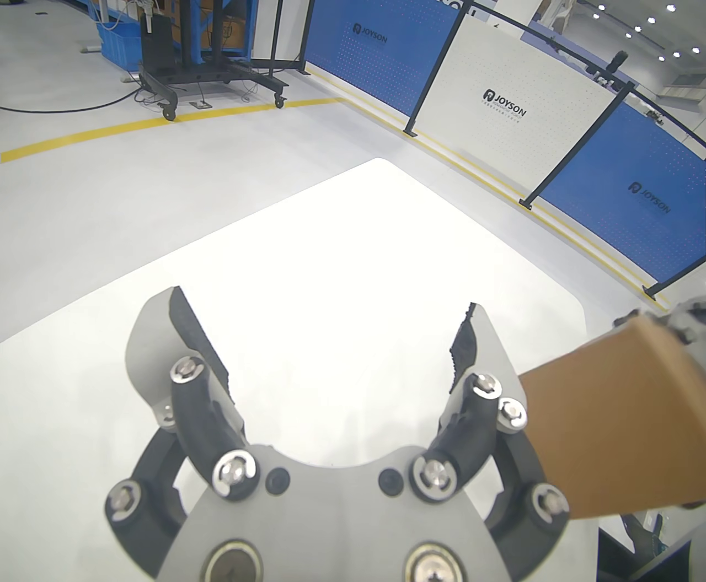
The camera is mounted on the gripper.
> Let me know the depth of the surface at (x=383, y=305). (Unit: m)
0.363 m
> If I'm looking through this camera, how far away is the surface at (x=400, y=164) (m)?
2.261 m
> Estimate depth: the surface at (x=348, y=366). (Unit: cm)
29.2 cm
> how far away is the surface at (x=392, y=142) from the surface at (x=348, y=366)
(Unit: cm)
279.8 cm
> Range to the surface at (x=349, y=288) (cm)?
35.9 cm
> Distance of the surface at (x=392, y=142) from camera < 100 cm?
Nope
